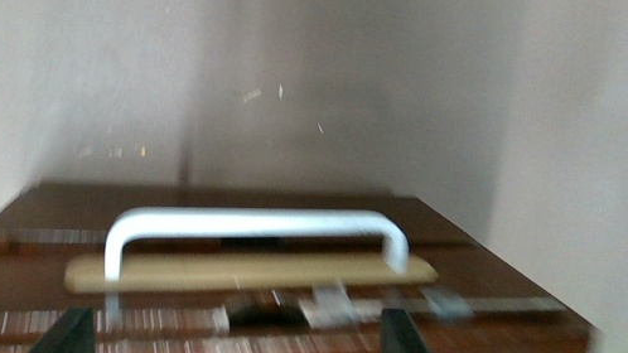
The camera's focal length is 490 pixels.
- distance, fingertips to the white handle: 0.099 m
